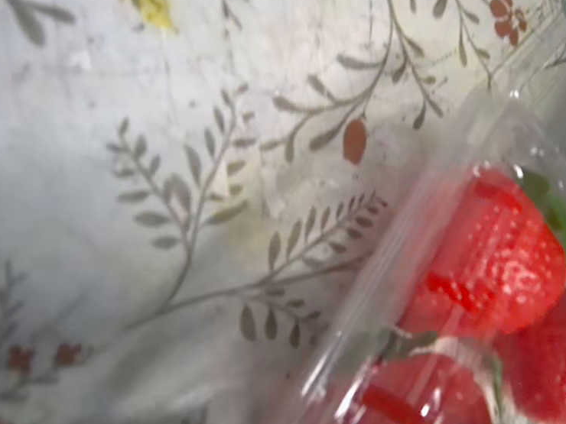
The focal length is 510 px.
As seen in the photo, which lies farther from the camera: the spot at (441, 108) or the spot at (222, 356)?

the spot at (441, 108)

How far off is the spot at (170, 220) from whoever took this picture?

approximately 10.5 centimeters

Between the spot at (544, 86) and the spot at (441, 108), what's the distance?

approximately 5.6 centimeters

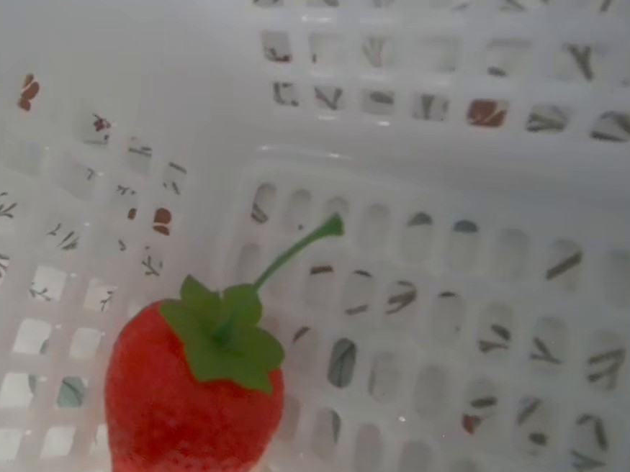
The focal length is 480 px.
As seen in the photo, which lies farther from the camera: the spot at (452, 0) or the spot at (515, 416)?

the spot at (515, 416)

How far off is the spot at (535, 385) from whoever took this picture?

approximately 11.6 centimeters

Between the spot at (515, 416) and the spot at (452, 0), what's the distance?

approximately 7.9 centimeters

